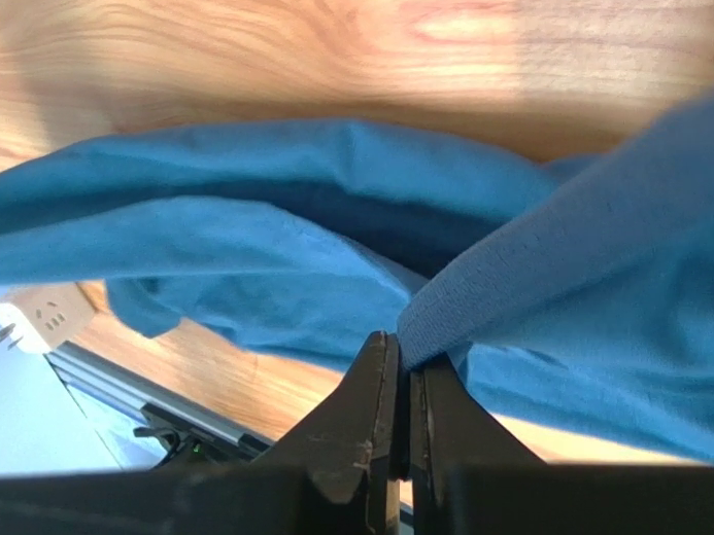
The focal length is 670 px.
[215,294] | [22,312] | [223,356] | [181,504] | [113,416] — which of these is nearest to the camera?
[181,504]

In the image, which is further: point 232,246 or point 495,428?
point 232,246

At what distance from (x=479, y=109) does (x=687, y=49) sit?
0.08 meters

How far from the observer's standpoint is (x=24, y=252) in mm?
357

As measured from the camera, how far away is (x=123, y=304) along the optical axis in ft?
1.65

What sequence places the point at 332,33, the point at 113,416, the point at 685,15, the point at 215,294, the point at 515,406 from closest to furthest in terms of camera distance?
the point at 685,15 < the point at 332,33 < the point at 515,406 < the point at 215,294 < the point at 113,416

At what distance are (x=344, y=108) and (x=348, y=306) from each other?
12.1cm

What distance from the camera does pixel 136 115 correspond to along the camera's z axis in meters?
0.40

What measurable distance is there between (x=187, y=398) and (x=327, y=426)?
608 millimetres

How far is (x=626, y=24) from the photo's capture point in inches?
7.80

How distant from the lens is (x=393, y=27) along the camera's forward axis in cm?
25.3

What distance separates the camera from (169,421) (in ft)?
2.26

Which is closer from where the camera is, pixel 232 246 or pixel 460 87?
pixel 460 87

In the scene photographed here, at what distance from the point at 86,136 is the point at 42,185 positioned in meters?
0.09

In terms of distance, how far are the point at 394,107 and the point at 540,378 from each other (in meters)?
0.14

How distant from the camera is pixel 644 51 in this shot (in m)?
0.20

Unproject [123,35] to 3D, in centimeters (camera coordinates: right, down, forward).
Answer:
(-12.3, -12.3, 36.2)

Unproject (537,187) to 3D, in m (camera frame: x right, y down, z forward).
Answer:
(0.065, -0.029, 0.234)

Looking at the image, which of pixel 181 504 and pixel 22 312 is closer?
pixel 181 504

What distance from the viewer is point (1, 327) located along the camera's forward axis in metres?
0.62

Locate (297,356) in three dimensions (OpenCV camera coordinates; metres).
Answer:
(-0.037, 0.056, 0.427)

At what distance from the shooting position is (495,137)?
25.3 cm

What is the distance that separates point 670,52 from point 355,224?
148 millimetres
